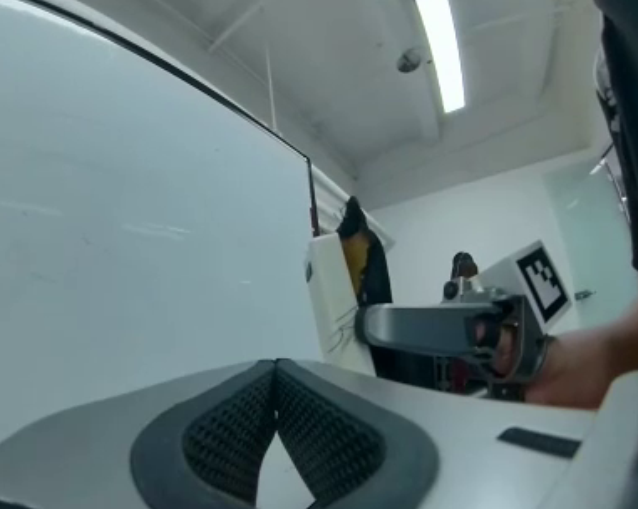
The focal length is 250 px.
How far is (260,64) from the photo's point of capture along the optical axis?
1907 mm

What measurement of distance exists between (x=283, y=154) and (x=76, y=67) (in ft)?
1.63

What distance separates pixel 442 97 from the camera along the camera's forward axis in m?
2.01

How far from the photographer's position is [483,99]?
265.3 cm

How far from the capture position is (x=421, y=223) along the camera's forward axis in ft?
10.53

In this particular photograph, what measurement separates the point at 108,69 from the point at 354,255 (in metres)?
0.46

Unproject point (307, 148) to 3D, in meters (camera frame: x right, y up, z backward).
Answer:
(-0.109, 1.172, -2.650)

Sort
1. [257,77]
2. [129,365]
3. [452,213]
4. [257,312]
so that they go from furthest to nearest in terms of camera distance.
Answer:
[452,213]
[257,77]
[257,312]
[129,365]

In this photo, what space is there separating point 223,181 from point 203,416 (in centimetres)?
44.1

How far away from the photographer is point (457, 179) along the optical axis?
10.209 ft

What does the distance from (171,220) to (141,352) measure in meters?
0.19

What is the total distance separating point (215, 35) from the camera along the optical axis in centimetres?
146.8

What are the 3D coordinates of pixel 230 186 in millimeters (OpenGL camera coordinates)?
(-167, 130, -449)

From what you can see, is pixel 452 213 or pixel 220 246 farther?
pixel 452 213

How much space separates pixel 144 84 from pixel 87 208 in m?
0.25

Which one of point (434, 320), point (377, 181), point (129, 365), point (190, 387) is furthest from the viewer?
point (377, 181)

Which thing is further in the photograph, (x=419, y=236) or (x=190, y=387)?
(x=419, y=236)

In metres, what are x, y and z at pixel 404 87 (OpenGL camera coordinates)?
(0.982, 1.795, -2.437)

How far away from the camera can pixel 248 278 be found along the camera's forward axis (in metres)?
0.44

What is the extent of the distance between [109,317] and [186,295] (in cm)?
11.3

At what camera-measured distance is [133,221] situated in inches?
10.91

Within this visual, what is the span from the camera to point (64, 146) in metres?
0.20
